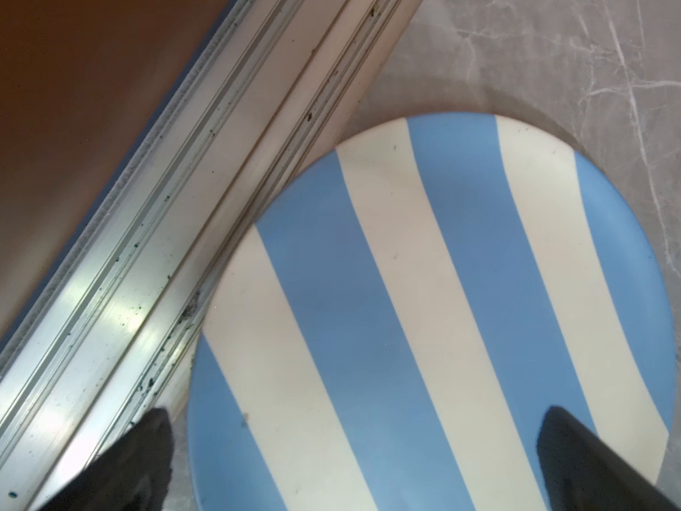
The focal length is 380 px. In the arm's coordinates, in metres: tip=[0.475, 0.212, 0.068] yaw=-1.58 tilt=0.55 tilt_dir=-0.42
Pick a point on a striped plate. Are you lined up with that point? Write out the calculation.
Striped plate: pixel (415, 320)
Spot straight below the gripper: (331, 366)
Error right in the image ≈ 0.033 m
Error up in the image ≈ 0.014 m
Image right, in the arm's axes = (cos(yaw), sin(yaw)) = (cos(-1.58), sin(-1.58)) = (-0.009, -1.000)
Image up, in the arm's axes = (-sin(yaw), cos(yaw)) = (1.000, -0.009)
Move = error right · image right + error up · image up = 0.033 · (-0.009, -1.000) + 0.014 · (1.000, -0.009) = (0.014, -0.033) m
New position = tip + move = (0.475, 0.212) + (0.014, -0.033) = (0.489, 0.179) m
Length of the move = √(0.014² + (-0.033)²) = 0.036 m
Lined up (within 0.02 m)? 0.036 ≥ 0.02, so no
